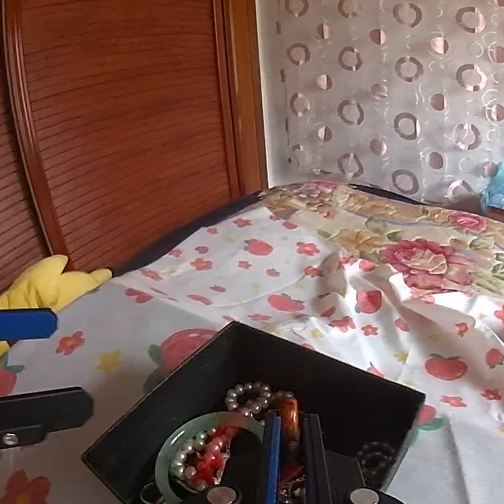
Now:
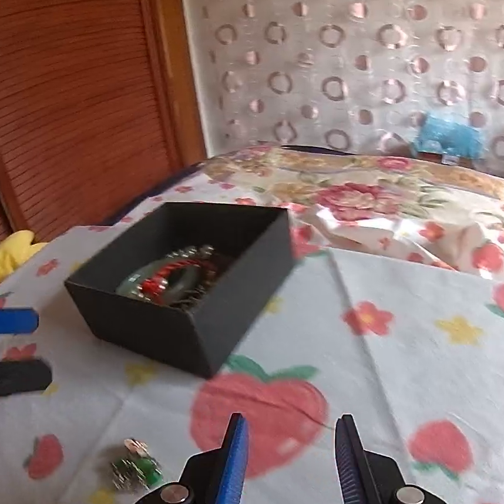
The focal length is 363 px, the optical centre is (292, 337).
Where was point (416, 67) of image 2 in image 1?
[493, 113]
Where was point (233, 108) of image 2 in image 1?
[299, 132]
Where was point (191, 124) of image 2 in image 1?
[253, 144]
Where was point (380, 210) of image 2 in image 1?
[453, 279]
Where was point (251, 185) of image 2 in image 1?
[315, 227]
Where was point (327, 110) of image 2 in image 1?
[397, 148]
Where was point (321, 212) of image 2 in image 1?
[393, 278]
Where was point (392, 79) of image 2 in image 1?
[467, 123]
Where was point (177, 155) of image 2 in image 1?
[236, 178]
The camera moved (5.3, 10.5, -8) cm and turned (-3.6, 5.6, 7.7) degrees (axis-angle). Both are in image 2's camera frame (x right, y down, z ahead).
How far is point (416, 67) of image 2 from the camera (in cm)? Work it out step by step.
In image 1: (493, 113)
Lens distortion: too large to triangulate
Depth: about 139.4 cm
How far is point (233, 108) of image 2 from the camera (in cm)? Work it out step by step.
In image 1: (299, 132)
Lens distortion: too large to triangulate
Depth: about 189.1 cm
